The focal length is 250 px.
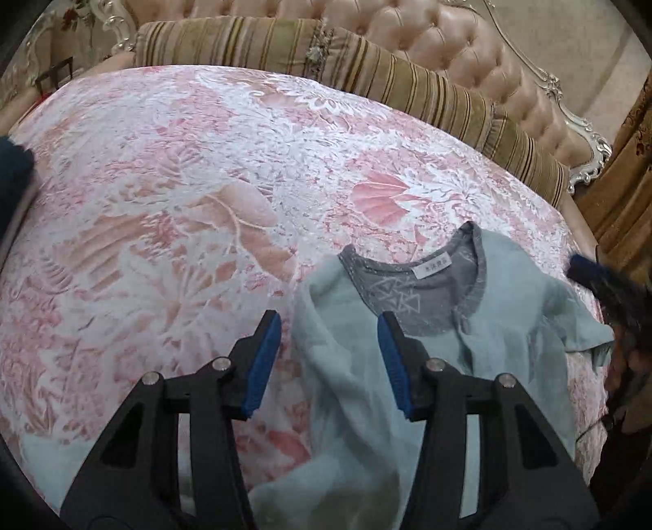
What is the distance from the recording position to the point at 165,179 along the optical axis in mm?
161

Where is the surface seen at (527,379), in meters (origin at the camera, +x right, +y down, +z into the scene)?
(0.156, 0.098, 0.134)

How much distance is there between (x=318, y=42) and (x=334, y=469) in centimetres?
71.4

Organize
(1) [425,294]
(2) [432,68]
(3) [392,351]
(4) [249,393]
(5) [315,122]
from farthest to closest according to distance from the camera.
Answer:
(2) [432,68] → (5) [315,122] → (1) [425,294] → (3) [392,351] → (4) [249,393]

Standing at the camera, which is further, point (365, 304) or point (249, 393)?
point (365, 304)

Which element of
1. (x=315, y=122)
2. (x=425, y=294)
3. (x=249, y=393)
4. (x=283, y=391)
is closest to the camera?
(x=249, y=393)

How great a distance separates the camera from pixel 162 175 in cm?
16.2

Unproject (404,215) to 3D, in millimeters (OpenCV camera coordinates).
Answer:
(67, -35, 218)

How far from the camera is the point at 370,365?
0.432 feet

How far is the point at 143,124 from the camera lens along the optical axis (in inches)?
7.21

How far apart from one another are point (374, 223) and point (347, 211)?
24 mm

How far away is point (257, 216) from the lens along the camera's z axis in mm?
170

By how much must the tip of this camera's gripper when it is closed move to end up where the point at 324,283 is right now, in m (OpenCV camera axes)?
(-0.003, -0.017, 0.023)

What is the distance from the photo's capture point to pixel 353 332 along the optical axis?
0.470 feet

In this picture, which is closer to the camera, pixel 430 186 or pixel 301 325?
pixel 301 325

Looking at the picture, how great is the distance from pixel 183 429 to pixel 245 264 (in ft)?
0.350

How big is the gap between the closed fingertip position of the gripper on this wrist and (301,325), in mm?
18

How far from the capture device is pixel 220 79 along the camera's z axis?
10.27 inches

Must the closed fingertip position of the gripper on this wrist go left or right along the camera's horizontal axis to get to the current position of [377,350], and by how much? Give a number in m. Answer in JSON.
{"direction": "right", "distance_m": 0.028}

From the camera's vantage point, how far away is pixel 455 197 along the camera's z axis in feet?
0.869

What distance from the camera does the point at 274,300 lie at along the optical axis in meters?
0.145

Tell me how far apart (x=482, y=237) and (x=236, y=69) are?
408 mm

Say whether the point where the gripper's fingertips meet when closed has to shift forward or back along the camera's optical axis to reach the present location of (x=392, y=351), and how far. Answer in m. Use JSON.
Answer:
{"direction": "back", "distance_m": 0.038}

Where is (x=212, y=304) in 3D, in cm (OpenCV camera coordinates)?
(-6.8, 2.9, 13.2)

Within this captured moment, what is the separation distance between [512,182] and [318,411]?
504 millimetres

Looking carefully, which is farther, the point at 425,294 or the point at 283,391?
the point at 425,294

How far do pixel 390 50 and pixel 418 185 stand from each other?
58.3 centimetres
